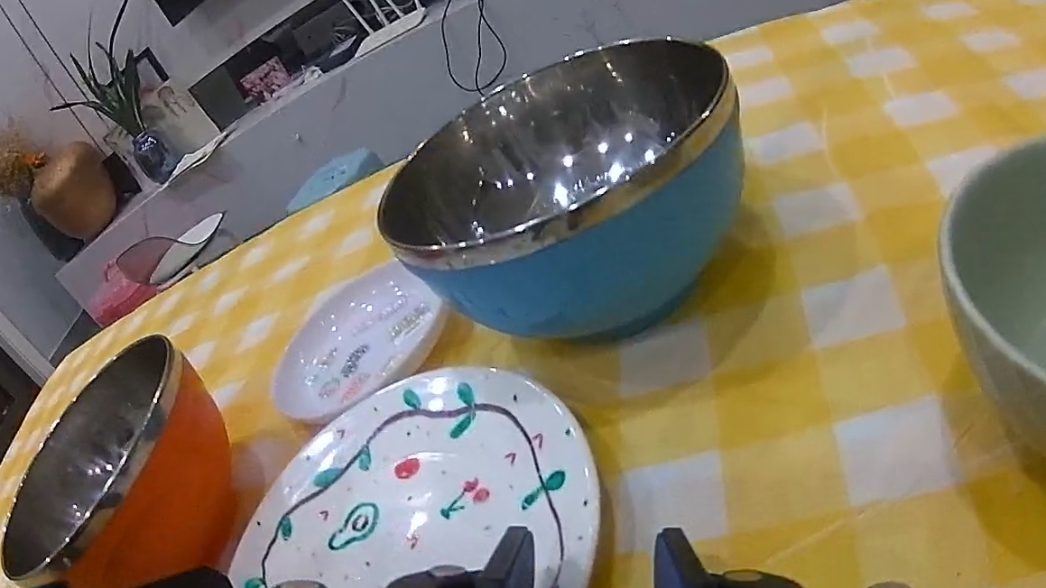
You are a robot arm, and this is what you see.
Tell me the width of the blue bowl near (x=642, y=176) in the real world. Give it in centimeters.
approximately 10.0 centimeters

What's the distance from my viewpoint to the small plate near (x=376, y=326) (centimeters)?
approximately 29.4 centimeters

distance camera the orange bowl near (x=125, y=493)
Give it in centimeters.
approximately 18.2 centimeters

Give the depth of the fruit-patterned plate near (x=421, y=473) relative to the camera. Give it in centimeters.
approximately 21.4 centimeters

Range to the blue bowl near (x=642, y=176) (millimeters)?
approximately 160 millimeters

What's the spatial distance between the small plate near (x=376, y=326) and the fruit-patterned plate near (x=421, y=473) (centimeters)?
approximately 10.6 centimeters

